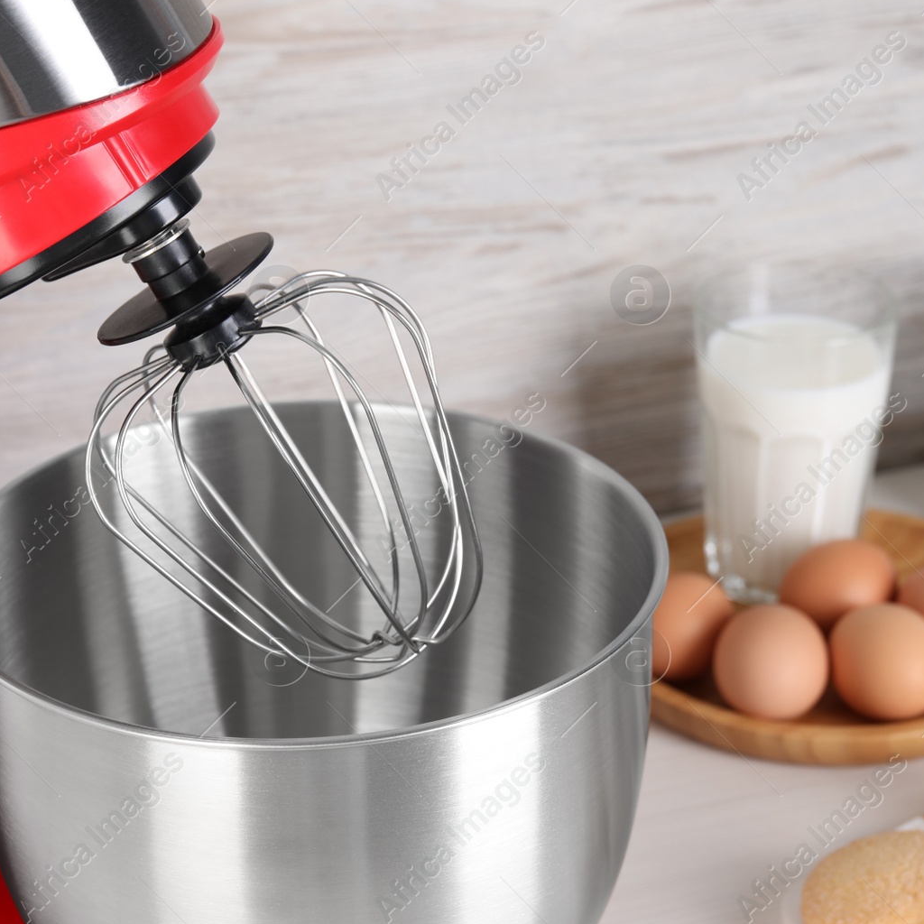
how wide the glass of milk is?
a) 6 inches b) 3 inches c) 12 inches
b
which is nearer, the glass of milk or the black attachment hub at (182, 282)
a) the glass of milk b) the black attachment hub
b
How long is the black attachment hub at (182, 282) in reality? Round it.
2 inches
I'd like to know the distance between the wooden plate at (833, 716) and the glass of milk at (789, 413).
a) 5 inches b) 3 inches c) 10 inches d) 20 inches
a
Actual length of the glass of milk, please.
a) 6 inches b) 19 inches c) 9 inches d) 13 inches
a
